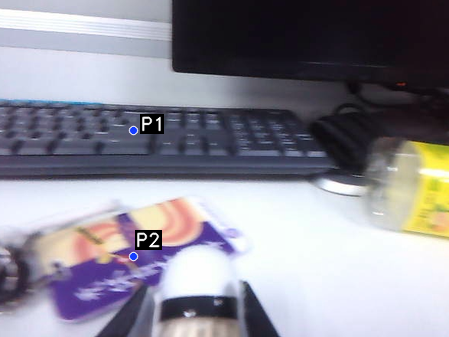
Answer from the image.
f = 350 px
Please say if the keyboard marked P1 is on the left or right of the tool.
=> left
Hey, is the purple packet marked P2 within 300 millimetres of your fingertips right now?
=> yes
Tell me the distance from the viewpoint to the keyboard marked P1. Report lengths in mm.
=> 306 millimetres from the camera.
